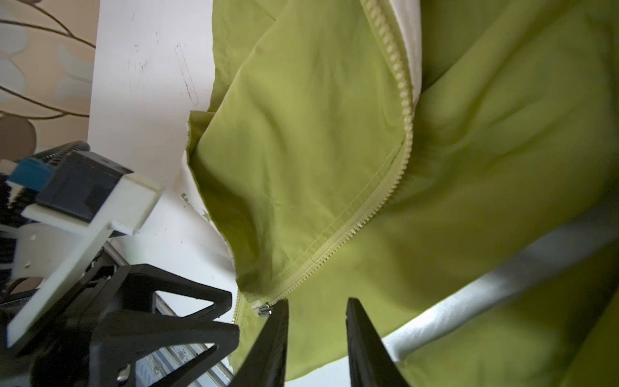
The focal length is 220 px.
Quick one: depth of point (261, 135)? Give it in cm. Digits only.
15.4
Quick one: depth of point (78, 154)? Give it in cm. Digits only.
13.0
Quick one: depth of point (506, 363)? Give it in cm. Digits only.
11.6
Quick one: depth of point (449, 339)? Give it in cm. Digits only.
13.2
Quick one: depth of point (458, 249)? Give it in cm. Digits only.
12.1
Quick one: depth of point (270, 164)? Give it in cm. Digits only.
16.0
